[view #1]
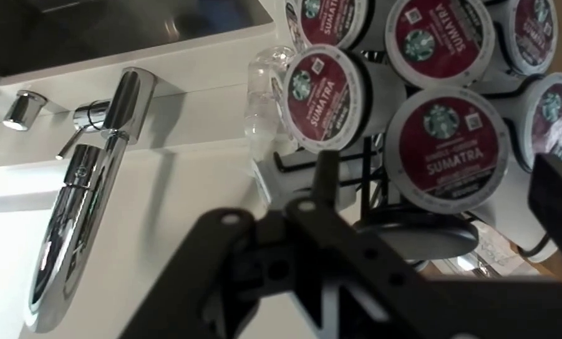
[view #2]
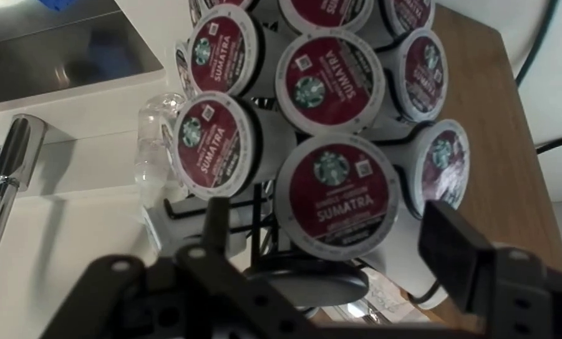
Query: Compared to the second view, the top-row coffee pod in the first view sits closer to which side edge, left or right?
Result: right
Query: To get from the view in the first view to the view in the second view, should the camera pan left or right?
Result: right
